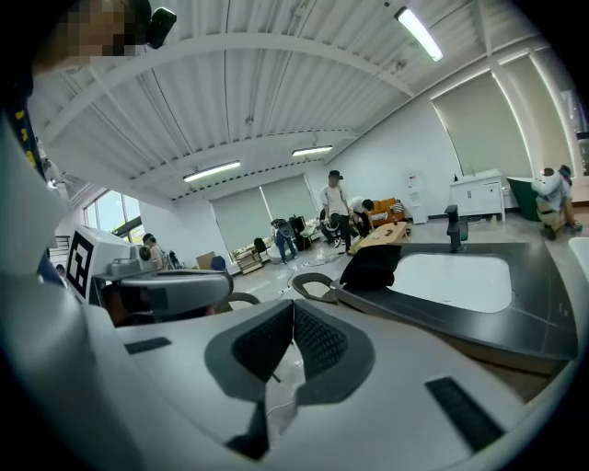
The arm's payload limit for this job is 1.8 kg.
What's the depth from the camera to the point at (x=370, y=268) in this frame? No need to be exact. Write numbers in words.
Forty-eight centimetres.

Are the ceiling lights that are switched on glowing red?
No, they are glowing white.

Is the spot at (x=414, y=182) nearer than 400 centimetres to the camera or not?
Yes.

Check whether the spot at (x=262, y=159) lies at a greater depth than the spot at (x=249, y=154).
Yes.

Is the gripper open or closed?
It looks nearly closed, with the fingertips together.

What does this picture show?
A fisheye view past a gripper's grey body and black textured fingers shows a white-walled workspace with several people, tables, cabinets and equipment.

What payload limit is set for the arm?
The arm's payload limit is 1.8 kg.

